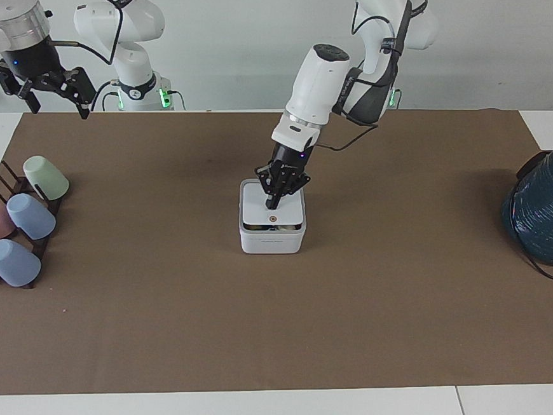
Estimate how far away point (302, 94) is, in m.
0.720
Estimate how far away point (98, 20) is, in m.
1.077
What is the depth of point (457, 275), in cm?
93.0
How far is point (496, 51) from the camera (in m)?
1.857
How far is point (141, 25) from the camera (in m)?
1.094
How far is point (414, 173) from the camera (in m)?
1.103
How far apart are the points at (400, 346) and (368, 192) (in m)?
0.402
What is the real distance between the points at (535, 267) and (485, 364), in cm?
29.2
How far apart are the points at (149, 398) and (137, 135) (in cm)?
72.0
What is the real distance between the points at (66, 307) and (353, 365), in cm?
63.6
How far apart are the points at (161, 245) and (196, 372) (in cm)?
30.9
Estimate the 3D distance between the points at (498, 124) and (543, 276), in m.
0.503
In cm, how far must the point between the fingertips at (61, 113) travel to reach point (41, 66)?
13.7
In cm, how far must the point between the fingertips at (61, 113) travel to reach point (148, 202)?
37.6
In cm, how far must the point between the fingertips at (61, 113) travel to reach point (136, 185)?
38.0
